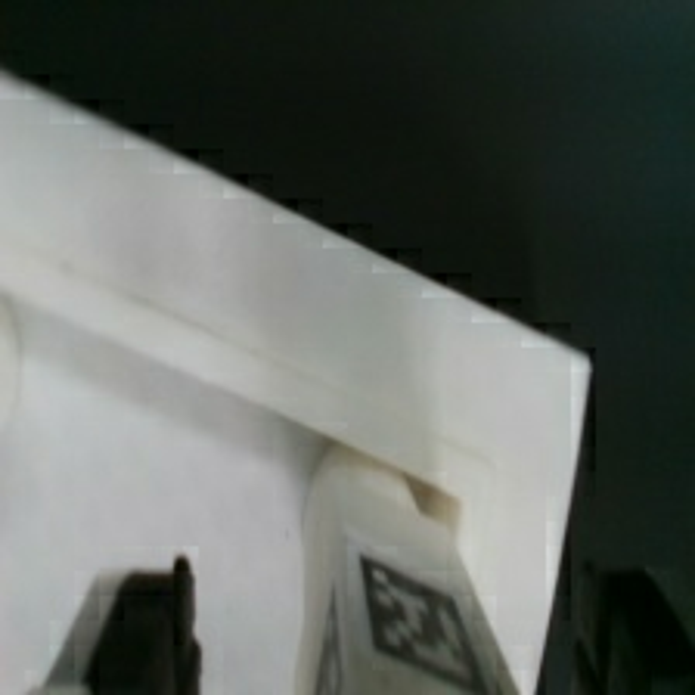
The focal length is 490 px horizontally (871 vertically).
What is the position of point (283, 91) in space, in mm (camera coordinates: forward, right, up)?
(136, -19, 39)

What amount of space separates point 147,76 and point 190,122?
1.3cm

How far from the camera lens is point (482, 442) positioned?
12.0cm

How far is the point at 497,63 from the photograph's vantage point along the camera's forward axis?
0.14 metres

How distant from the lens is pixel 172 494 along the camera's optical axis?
0.457 feet

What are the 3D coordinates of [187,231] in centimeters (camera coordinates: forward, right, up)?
(11.0, -3.7, 1.4)

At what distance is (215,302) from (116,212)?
0.02 metres

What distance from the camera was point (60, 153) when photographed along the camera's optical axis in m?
0.11

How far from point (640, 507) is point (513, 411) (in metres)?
0.07

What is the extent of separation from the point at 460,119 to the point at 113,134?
0.297 ft

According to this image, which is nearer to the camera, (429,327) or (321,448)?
(429,327)

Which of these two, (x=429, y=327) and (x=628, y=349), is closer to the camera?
(x=429, y=327)

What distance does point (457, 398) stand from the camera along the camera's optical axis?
118 mm

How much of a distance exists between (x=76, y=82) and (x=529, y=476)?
131mm

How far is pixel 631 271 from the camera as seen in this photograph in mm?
149

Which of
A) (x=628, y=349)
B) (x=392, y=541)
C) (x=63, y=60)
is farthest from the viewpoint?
(x=628, y=349)

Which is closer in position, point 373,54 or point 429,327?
point 429,327

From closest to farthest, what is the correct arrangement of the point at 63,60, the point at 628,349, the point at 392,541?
the point at 392,541
the point at 63,60
the point at 628,349

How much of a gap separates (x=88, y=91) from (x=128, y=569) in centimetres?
7.5

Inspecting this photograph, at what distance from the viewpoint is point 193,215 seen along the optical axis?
0.360ft

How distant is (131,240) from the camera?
10.9 cm

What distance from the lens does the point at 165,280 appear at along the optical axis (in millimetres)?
110

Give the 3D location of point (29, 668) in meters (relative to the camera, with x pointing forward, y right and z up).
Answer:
(0.139, -0.092, -0.052)
